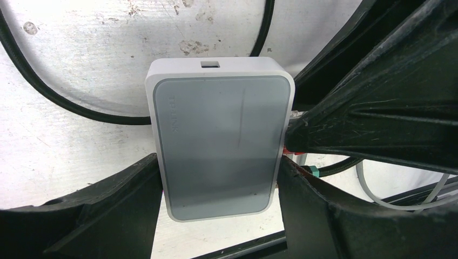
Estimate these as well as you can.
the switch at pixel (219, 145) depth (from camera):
124 millimeters
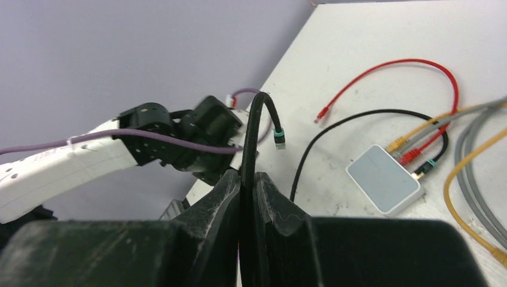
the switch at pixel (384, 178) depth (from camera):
396 millimeters
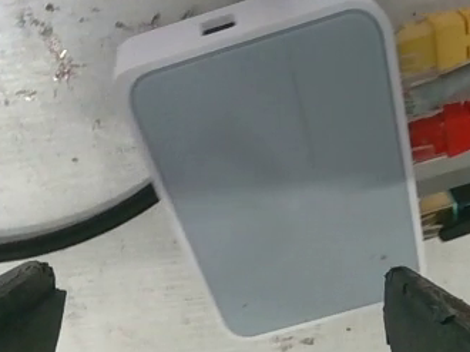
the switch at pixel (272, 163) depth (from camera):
166 millimeters
